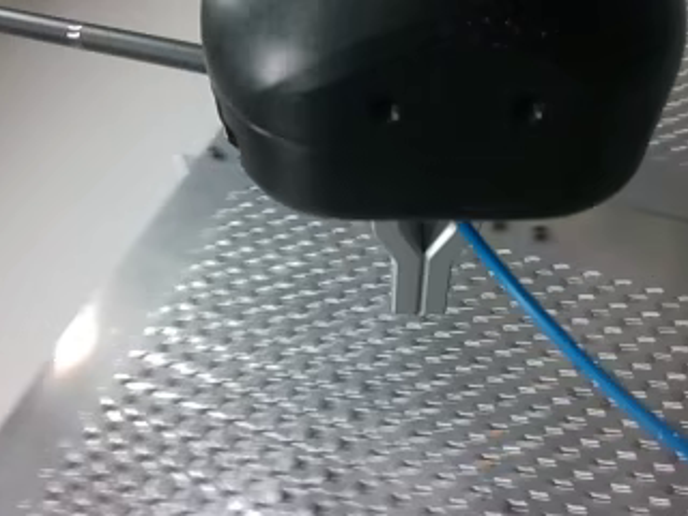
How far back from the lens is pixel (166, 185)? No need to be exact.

That's 0.57 meters.

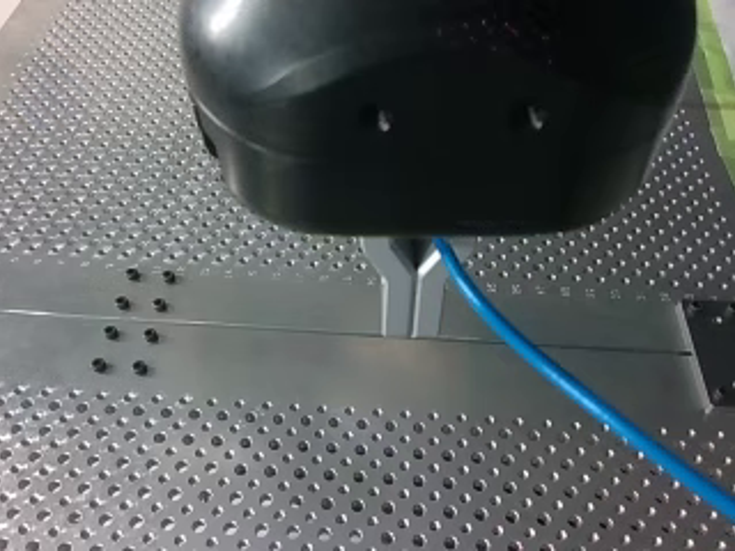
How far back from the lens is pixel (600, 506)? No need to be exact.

That's 0.46 meters.

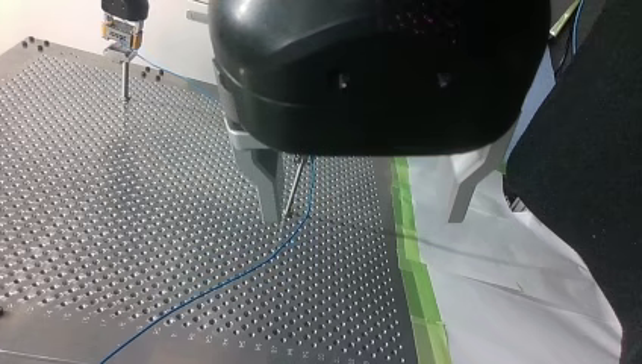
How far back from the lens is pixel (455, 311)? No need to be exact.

That's 0.71 meters.

